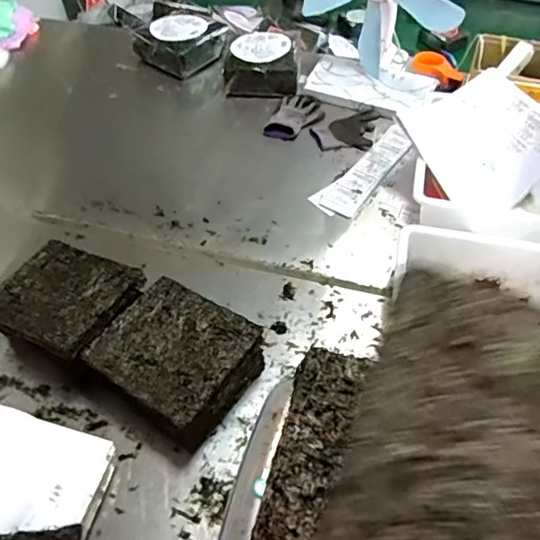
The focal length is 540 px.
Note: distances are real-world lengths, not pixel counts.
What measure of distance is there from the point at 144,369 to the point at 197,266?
283 mm

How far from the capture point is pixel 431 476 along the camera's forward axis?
0.32 m

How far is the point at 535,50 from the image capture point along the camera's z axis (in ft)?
4.24

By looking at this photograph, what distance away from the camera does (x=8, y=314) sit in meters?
0.84

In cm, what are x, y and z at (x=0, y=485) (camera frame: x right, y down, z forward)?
(-34.2, 27.3, 69.0)

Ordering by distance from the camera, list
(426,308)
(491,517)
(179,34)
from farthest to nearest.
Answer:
1. (179,34)
2. (426,308)
3. (491,517)

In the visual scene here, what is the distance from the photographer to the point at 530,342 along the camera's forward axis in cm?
34.8

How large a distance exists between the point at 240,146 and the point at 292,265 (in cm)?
37.2

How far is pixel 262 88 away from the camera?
1.37 m

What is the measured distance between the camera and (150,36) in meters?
1.45

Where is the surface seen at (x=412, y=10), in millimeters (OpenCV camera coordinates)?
(326, -594, 1244)

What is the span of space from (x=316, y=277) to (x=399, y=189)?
0.983 feet

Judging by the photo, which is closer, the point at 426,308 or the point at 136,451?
the point at 426,308

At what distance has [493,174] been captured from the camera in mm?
1103

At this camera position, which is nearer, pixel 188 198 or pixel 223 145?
pixel 188 198

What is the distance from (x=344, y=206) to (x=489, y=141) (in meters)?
0.33

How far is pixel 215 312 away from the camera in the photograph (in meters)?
0.82

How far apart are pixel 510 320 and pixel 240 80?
1.16m

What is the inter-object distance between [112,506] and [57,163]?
106.9 centimetres

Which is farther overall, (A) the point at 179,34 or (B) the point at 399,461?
(A) the point at 179,34

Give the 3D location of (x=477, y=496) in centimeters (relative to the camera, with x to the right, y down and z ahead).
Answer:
(12.1, 13.2, 31.8)

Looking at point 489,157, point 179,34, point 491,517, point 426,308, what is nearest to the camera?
point 491,517

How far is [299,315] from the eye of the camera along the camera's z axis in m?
0.93
